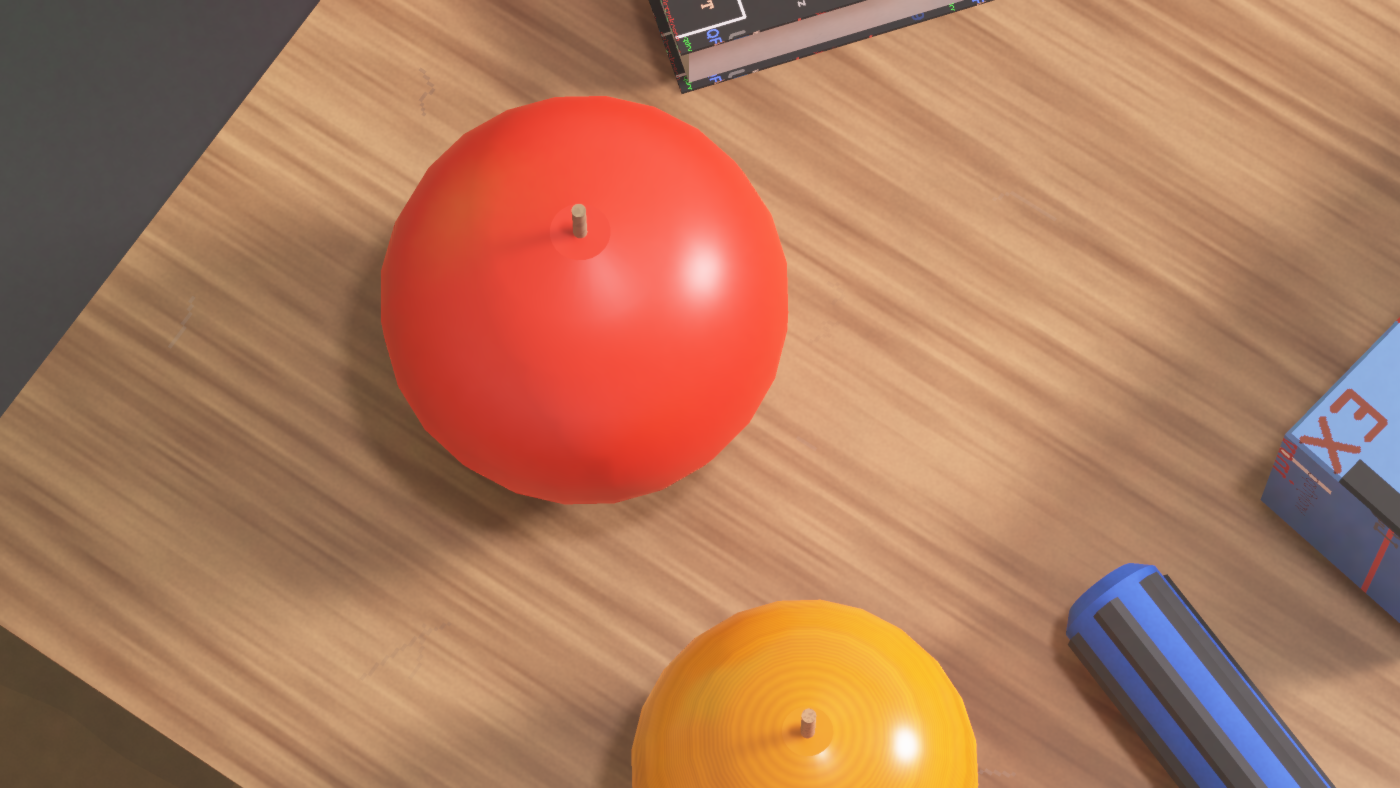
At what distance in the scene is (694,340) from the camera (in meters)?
0.805

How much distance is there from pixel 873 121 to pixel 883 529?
0.272 ft

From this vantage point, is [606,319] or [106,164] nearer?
[606,319]

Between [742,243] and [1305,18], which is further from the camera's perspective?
[1305,18]

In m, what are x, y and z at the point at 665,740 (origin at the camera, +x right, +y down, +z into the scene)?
(-0.006, 0.060, 0.794)

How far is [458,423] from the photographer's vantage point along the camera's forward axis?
2.672 ft

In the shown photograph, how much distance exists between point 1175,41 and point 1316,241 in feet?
0.161

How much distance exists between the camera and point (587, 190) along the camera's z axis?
80.5cm

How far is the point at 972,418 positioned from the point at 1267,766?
0.092 meters

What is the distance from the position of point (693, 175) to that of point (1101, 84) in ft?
0.361

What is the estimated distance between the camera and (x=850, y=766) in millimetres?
783

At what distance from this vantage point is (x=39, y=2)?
2.928 feet

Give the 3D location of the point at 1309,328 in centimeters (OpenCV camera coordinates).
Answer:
(11.6, -1.2, 86.9)

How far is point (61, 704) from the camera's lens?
158.5 cm

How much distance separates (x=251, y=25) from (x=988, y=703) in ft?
0.646

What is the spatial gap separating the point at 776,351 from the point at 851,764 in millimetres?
84

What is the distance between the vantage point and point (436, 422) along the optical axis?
0.820 meters

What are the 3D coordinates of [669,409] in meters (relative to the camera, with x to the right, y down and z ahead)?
(-0.005, 0.003, 0.807)

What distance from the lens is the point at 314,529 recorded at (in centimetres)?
85.6

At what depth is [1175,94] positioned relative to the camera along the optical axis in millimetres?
885
